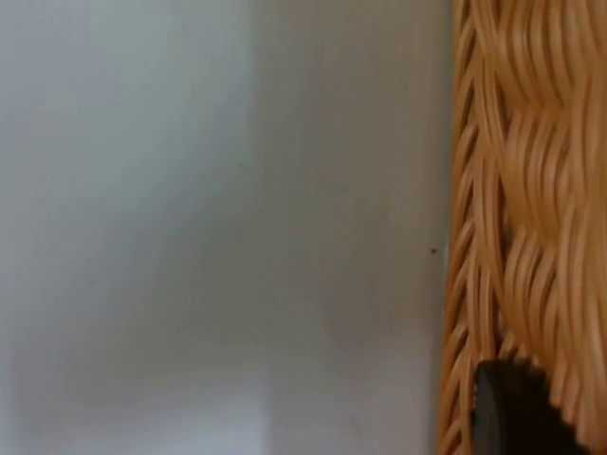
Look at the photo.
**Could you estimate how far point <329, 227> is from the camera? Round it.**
0.13 m

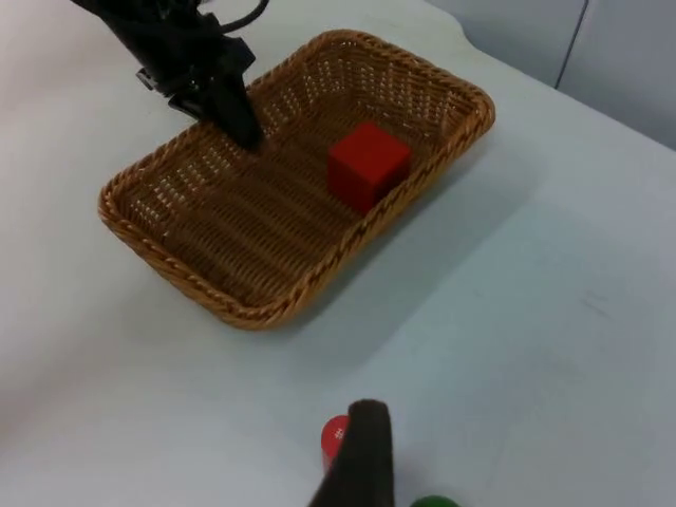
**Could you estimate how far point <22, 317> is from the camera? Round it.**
0.50 m

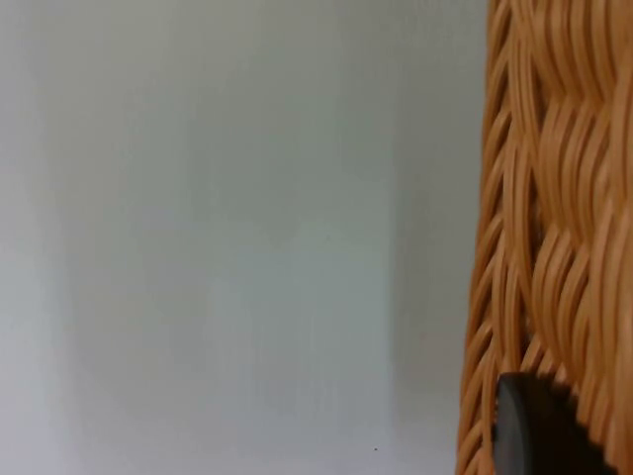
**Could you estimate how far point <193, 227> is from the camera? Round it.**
0.23 m

